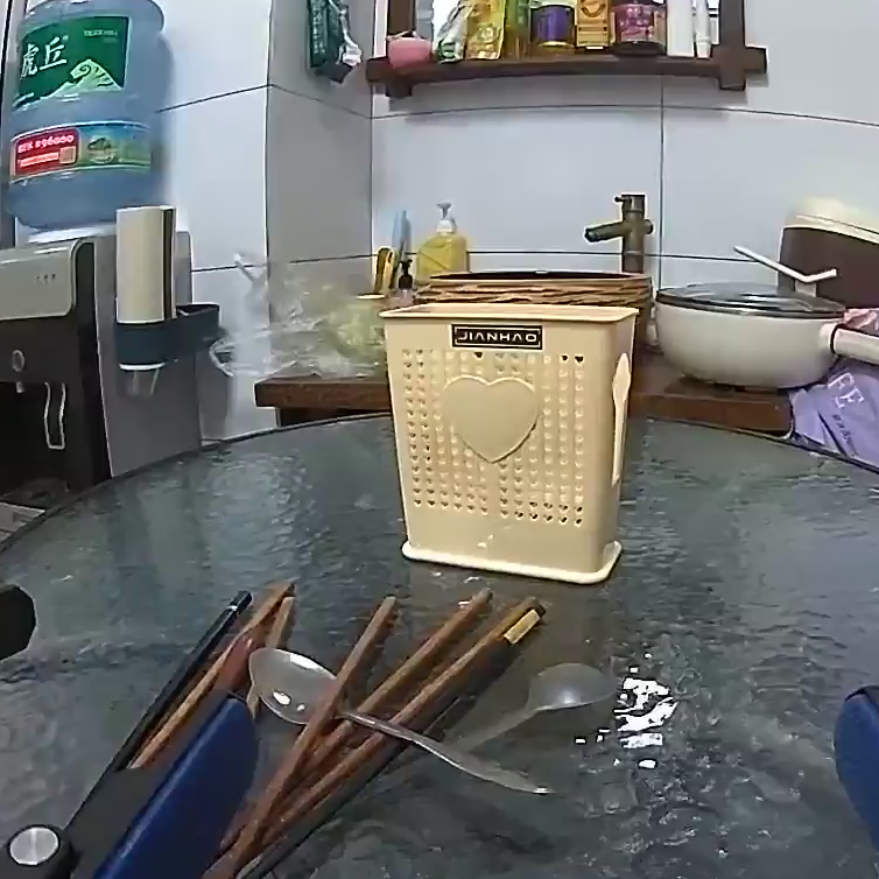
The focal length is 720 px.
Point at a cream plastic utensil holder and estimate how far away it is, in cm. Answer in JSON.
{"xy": [506, 399], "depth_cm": 39.7}
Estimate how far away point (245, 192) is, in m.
1.018
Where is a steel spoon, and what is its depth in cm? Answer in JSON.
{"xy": [293, 682], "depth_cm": 29.9}
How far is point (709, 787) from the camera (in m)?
0.257
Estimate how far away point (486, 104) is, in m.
1.285
